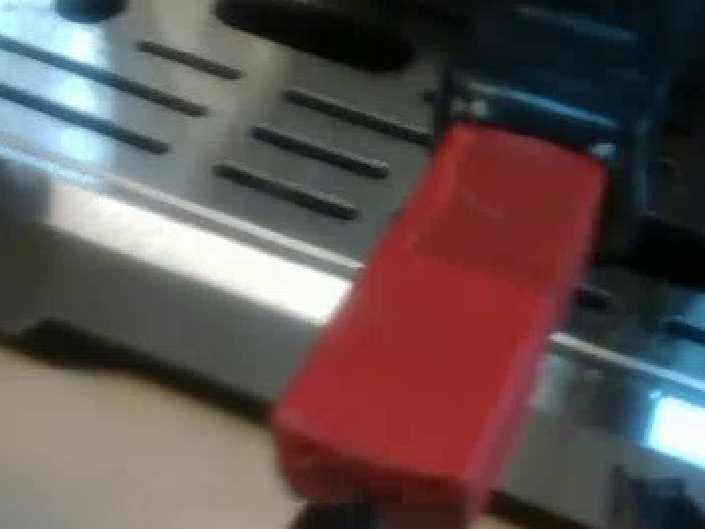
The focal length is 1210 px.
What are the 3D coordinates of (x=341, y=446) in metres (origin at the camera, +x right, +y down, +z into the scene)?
(-0.001, 0.019, 0.129)

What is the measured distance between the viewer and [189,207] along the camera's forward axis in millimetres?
284

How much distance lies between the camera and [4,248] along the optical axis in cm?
29.8

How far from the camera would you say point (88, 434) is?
30.8 centimetres

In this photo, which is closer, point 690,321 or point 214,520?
point 690,321

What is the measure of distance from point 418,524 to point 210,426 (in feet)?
0.600

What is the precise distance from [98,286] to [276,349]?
0.046m

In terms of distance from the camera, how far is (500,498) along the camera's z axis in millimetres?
291

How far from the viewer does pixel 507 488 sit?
267 mm

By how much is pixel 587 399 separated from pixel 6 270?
0.473ft

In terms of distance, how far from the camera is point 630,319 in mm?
255

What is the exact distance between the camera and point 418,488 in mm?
128

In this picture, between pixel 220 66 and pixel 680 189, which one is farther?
pixel 220 66

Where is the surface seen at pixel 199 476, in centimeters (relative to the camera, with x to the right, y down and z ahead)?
(-3.7, 5.2, 29.8)

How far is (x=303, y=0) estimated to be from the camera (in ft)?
1.114

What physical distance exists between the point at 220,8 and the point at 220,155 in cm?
6.3

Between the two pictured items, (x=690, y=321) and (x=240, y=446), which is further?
(x=240, y=446)
